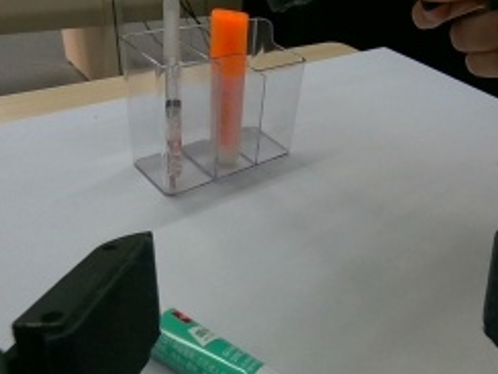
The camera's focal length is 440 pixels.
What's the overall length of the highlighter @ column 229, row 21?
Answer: That's around 4.3 inches.
